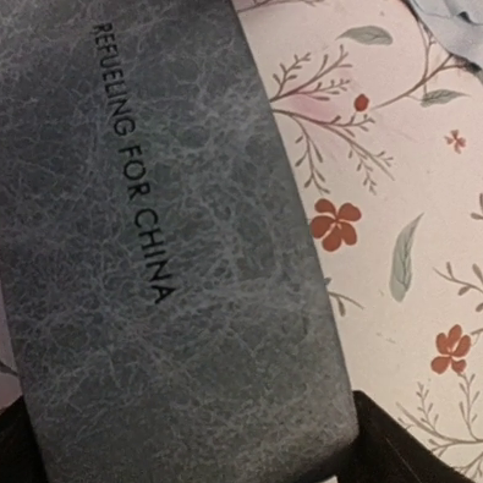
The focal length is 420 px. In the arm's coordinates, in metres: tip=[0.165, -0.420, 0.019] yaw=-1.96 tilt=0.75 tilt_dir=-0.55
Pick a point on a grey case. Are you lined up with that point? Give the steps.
Grey case: at (174, 327)
Going straight down, the gripper lands at: (194, 415)
Error right in the picture ≈ -0.007 m
Error up in the picture ≈ 0.022 m
Picture right, in the arm's axes = (cos(yaw), sin(yaw)) = (cos(-1.96), sin(-1.96)) = (-0.379, -0.925)
Picture up, in the arm's axes = (-sin(yaw), cos(yaw)) = (0.925, -0.379)
Move = error right * picture right + error up * picture up = -0.007 * (-0.379, -0.925) + 0.022 * (0.925, -0.379) = (0.023, -0.002) m
Goal = tip + move = (0.165, -0.420) + (0.023, -0.002) = (0.188, -0.422) m
Distance to move = sqrt(0.023^2 + (-0.002)^2) = 0.023 m
Lined up (within 0.02 m)? 0.023 >= 0.02, so no
